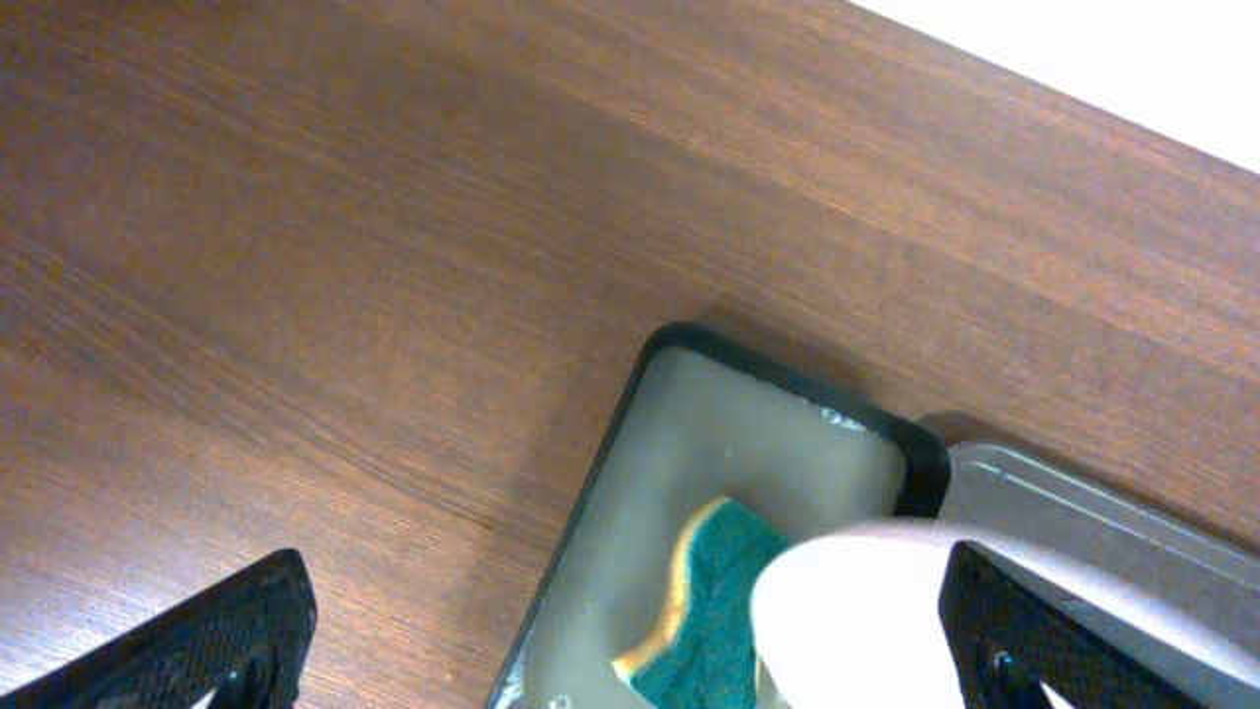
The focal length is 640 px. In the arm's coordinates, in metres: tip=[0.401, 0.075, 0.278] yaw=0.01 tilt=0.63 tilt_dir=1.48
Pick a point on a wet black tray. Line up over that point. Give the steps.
Wet black tray: pixel (613, 473)
Going straight down, the gripper lands at: (592, 494)
Offset right in the picture ≈ 0.012 m
Offset up in the picture ≈ 0.012 m
Picture right, in the arm's axes = (cos(yaw), sin(yaw)) = (cos(0.01), sin(0.01)) = (1.000, 0.010)
Picture up, in the arm's axes = (-sin(yaw), cos(yaw)) = (-0.010, 1.000)
Move = offset right · picture right + offset up · picture up = 0.012 · (1.000, 0.010) + 0.012 · (-0.010, 1.000) = (0.012, 0.012) m
Target = tip + move = (0.401, 0.075) + (0.012, 0.012) = (0.413, 0.087) m
Distance to move = √(0.012² + 0.012²) = 0.017 m
Lined up before the move (within 0.02 m)? 0.017 < 0.02, so yes
